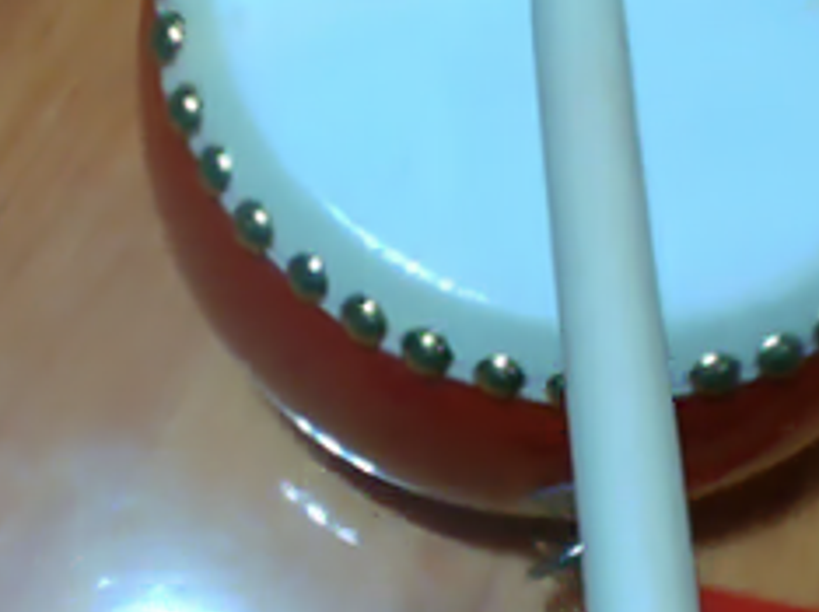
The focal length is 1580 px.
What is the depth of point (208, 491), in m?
0.382
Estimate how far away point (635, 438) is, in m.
0.193
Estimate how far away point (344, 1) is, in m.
0.289
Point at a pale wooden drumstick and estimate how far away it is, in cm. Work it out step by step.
Location: (638, 575)
Opposite edges: (565, 347), (662, 335)
Apparent size = sqrt((662 - 565)**2 + (347 - 335)**2) = 98 px
True size ~ 1.2 cm
Distance = focal length * true size / apparent size = 1580 * 1.2 / 98 = 19.3 cm
